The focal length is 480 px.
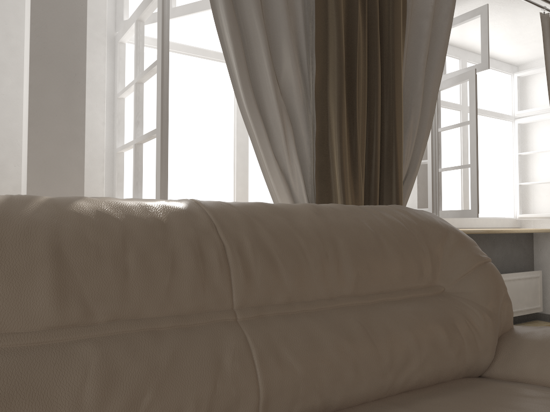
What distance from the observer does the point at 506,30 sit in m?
3.58

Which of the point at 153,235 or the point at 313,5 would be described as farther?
the point at 313,5

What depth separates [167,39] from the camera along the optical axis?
1859 millimetres

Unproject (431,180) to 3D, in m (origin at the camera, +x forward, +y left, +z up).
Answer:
(2.70, -0.89, 0.14)

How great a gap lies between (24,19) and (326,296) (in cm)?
190

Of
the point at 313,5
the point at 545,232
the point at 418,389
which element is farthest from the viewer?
the point at 545,232

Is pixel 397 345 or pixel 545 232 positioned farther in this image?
pixel 545 232

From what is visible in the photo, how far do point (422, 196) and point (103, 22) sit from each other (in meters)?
2.02

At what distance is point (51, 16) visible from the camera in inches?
71.5

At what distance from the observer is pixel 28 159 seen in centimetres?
176

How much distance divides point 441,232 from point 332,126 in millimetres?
766

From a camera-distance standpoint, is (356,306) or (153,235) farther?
(356,306)

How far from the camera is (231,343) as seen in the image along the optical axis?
86 cm

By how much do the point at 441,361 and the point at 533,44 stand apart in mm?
3653

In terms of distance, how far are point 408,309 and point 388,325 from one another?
9cm

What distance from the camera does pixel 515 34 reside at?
144 inches

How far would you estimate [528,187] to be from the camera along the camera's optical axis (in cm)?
429

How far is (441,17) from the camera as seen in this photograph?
253cm

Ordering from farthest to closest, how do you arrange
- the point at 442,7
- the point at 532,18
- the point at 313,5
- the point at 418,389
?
1. the point at 532,18
2. the point at 442,7
3. the point at 313,5
4. the point at 418,389

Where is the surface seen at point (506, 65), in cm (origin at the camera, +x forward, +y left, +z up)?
(430, -209, 127)

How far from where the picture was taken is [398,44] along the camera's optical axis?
2188 millimetres

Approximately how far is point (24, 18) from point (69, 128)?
26.0 inches

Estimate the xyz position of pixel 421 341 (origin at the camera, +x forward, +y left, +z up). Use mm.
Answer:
(1074, -330, -307)
